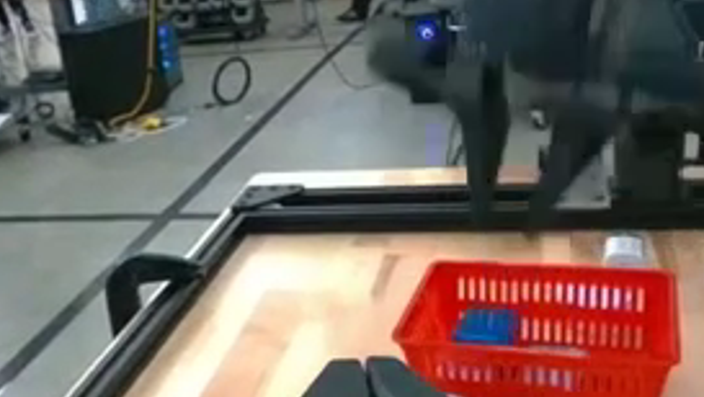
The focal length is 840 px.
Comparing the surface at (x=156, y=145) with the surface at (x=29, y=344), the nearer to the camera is the surface at (x=29, y=344).
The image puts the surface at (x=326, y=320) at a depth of 0.6 m.
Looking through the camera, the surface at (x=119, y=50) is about 4.2 m away.
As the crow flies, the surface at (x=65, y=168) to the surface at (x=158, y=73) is 0.8 m.
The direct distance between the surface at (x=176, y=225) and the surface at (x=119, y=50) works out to 1.5 m.
